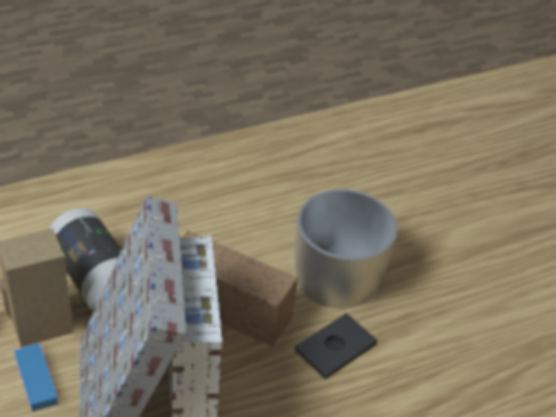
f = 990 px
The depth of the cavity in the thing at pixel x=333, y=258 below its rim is 3.4 inches.
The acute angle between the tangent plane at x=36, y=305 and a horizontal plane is 90°.
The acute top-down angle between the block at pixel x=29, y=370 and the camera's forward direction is 27°.
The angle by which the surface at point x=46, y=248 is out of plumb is 90°.
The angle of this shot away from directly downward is 46°.
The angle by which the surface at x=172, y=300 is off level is 20°.
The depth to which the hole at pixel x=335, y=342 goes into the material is 0.4 inches.
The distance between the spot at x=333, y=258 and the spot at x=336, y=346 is 4.2 inches.
